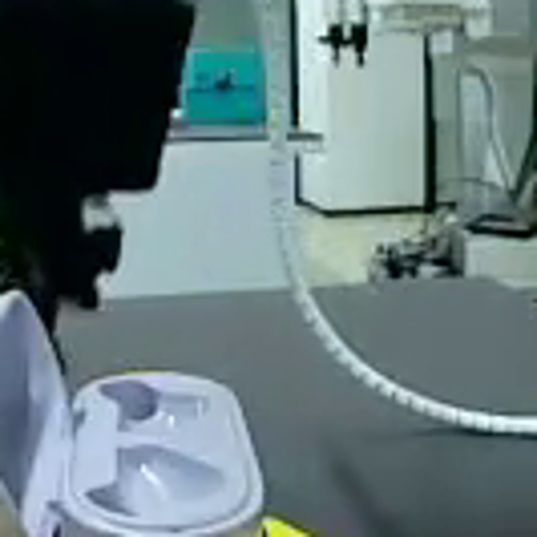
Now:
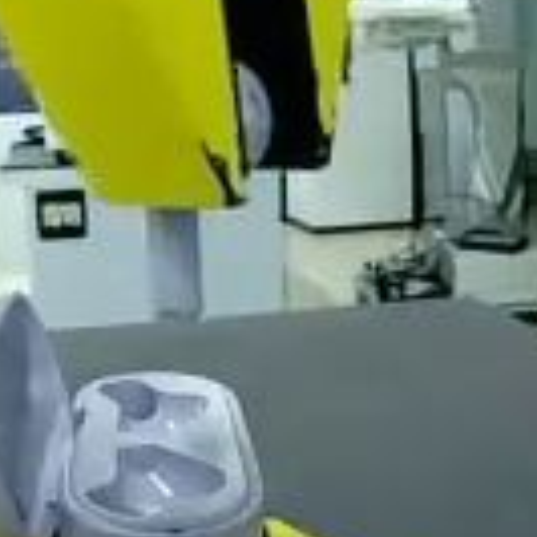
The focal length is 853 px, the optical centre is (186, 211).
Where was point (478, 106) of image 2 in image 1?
[492, 93]
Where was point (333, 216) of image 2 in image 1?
[345, 198]
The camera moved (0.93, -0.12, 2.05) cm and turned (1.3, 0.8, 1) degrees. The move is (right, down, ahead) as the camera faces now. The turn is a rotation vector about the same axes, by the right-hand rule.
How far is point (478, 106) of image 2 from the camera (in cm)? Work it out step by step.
In image 1: (492, 93)
Lens distortion: too large to triangulate
Estimated depth ~ 303.2 cm
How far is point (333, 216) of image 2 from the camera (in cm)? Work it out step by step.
In image 1: (345, 198)
Lens distortion: small
Corrected for the turn = (345, 198) rotated by (-1.3, -0.8, -1) degrees = (333, 215)
Parallax in y = 215 - 216 = -1 px, too small to triangulate
Estimated depth ~ 440.3 cm
